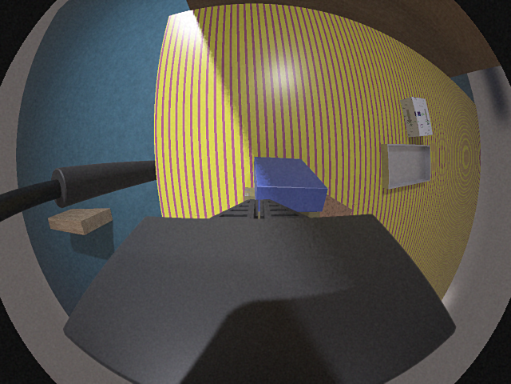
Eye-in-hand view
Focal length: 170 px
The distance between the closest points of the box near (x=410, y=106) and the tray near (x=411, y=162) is 1.5 centimeters.
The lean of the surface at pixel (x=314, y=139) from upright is 90 degrees.
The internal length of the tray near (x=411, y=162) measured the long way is 14.6 centimeters.
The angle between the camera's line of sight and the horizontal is 79 degrees.
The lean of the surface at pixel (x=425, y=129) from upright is 90 degrees.
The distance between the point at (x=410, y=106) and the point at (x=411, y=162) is 11.0 centimeters.
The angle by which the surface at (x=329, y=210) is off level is 11 degrees.
